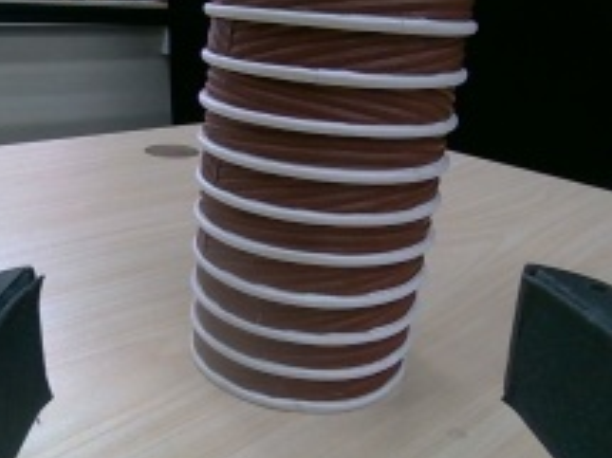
### When you look at this picture and think about how far things are from the camera, which would you say is nearer, the spot at column 46, row 1 or the spot at column 539, row 257?
the spot at column 539, row 257

### What distance is the spot at column 562, row 263 from the camera at? I need it in centimetres. No need to be exact.
approx. 38 cm

### How far is the spot at column 21, row 89 away from the spot at column 286, row 126? I need it in centimetres. No need to be exact.
approx. 158 cm

### Which is farther out, the spot at column 288, row 58 or the spot at column 21, row 368?
the spot at column 288, row 58

### The spot at column 286, row 126 and the spot at column 21, row 89: how much farther off is the second one? I need it in centimetres. No need to be exact.
approx. 136 cm

### The spot at column 21, row 368 from the spot at column 562, row 263, distance? I need it in centimetres. No need to be exact.
approx. 36 cm

